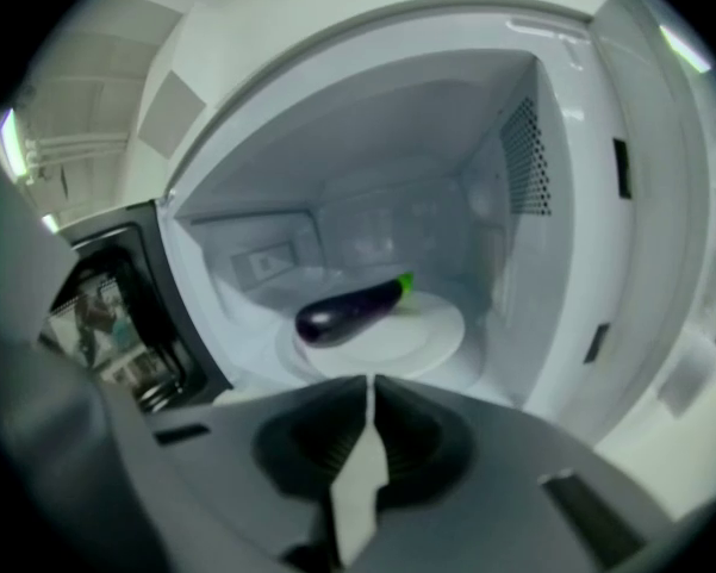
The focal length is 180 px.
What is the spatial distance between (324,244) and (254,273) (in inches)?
6.28

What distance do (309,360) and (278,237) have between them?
0.680ft

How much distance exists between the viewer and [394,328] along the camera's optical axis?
0.176 metres

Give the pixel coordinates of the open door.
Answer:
[110,322]

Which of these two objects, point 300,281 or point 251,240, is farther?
point 300,281

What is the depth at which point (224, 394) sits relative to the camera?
0.172 m

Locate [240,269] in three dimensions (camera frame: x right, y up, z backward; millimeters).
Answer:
(-157, 22, -218)

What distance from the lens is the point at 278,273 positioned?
285mm

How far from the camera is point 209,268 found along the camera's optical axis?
0.174m

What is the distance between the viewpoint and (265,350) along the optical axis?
19.6 cm

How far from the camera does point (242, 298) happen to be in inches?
8.59

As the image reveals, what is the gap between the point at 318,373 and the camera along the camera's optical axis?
0.150m

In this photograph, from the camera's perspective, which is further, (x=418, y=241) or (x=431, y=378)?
(x=418, y=241)

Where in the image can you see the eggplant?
[348, 312]

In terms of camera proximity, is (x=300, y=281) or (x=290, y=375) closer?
(x=290, y=375)

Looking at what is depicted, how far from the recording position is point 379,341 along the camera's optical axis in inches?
6.62

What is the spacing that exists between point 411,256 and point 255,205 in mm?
243

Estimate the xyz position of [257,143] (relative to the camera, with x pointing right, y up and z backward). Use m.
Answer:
(-0.055, 0.077, -0.076)

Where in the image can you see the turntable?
(428, 340)

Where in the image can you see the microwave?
(568, 215)

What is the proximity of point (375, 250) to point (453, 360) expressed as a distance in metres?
0.233
